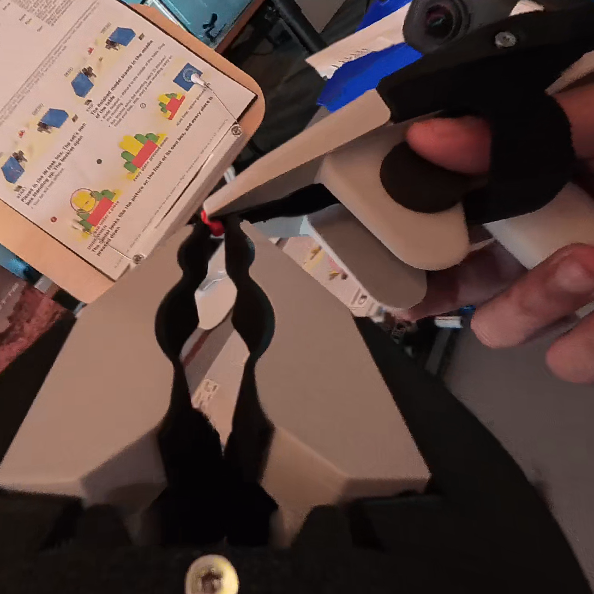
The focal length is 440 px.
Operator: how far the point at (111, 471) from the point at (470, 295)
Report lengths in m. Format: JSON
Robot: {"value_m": 0.158}
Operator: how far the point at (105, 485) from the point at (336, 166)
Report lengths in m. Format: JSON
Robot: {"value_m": 0.111}
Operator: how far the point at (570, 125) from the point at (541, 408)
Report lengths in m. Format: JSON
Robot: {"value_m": 0.161}
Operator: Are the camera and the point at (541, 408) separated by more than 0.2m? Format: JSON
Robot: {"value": true}
